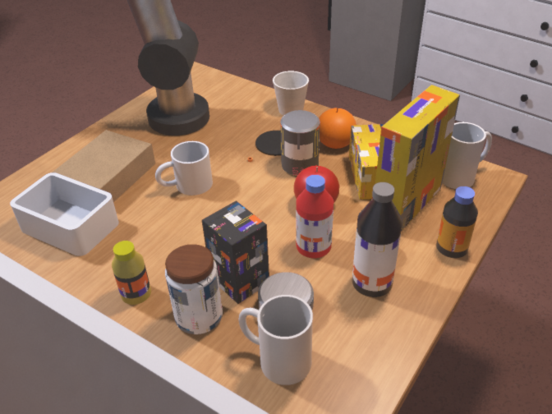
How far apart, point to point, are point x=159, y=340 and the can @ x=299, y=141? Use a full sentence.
A straight line from point x=159, y=340 to the can @ x=299, y=141 would be 443 millimetres long.
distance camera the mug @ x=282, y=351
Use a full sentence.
The mug @ x=282, y=351 is at a depth of 777 millimetres.
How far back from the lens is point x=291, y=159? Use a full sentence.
Seen from the camera, point x=291, y=159 lies at a depth of 1147 millimetres.
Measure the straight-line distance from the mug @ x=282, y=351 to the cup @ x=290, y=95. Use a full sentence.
From the mug @ x=282, y=351 to the cup @ x=290, y=95 it is 664 millimetres.
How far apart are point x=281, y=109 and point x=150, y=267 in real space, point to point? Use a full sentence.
Point x=281, y=109 and point x=150, y=267 are 504 millimetres apart.
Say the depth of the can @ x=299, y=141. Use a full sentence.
From the lens, the can @ x=299, y=141 is about 1113 millimetres away.
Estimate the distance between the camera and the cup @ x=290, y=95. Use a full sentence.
Looking through the camera, the cup @ x=290, y=95 is about 1285 millimetres away.
